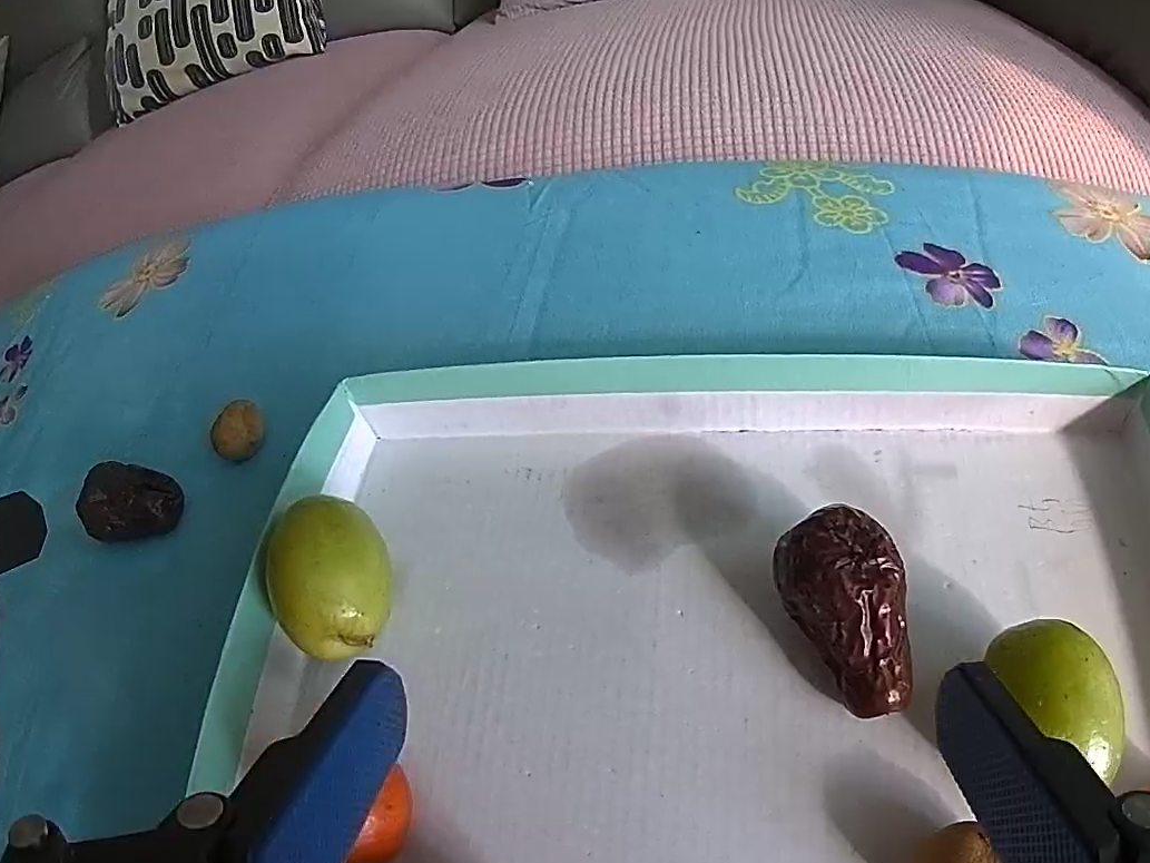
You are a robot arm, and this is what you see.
### Grasp planning: width of the dark date at column 838, row 569? In centimeters, please.
2.8 centimetres.

### Camera-to-white tray range? In centimeters, please.
16.4 centimetres.

### The dark date at column 838, row 569 is how far from the camera? In centimeters, please.
15.9 centimetres.

### What depth would a depth sensor at the camera report for the big green fruit at column 325, row 549? In centimeters, please.
16.8 centimetres.

